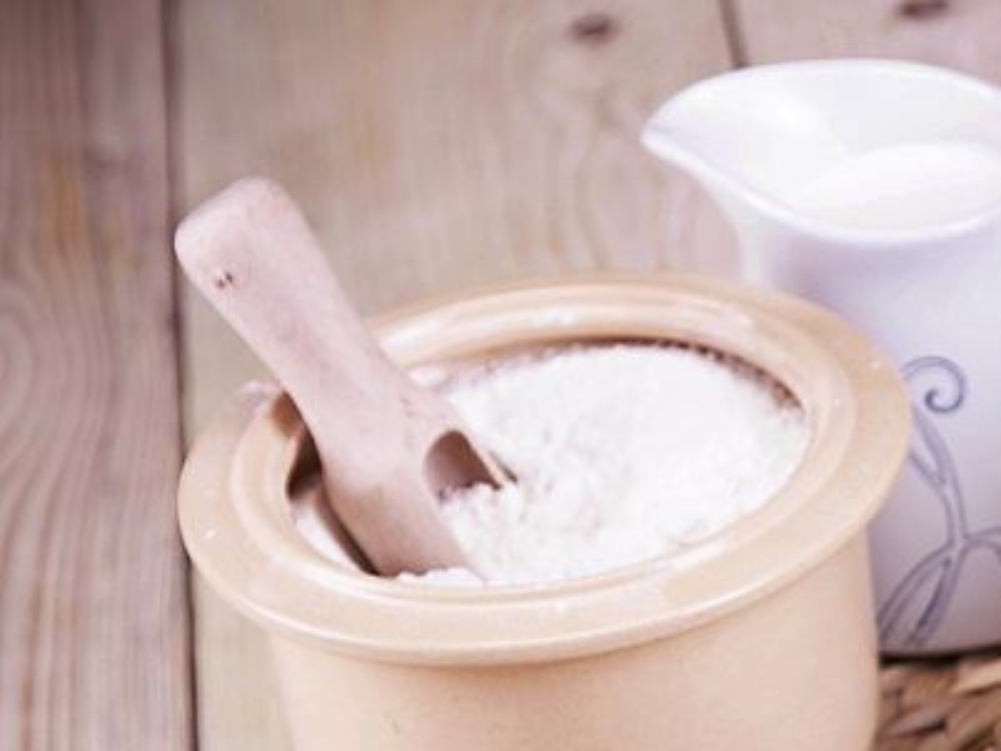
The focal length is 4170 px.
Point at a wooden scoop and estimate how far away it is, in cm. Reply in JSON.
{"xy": [335, 377], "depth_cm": 79.0}
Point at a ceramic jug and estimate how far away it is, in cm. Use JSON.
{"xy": [957, 325], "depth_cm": 88.4}
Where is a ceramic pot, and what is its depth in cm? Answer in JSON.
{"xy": [577, 679], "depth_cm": 77.4}
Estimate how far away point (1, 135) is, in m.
1.137
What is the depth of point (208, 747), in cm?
93.9
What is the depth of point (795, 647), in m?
0.800
